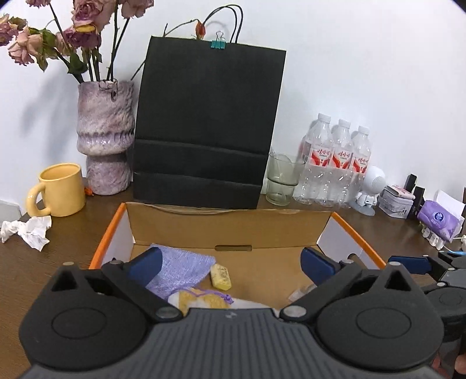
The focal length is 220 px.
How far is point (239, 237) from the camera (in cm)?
32.7
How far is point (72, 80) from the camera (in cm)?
39.2
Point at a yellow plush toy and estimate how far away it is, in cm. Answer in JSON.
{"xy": [201, 300], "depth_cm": 16.9}
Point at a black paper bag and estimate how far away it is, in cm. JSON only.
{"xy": [204, 128], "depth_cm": 37.6}
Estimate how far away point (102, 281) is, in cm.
7.8
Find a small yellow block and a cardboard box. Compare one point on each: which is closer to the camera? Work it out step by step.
Small yellow block: pixel (220, 273), depth ≈ 26.1 cm
Cardboard box: pixel (227, 230), depth ≈ 31.8 cm
Compare the depths: 26.1 < 31.8
Closer: small yellow block
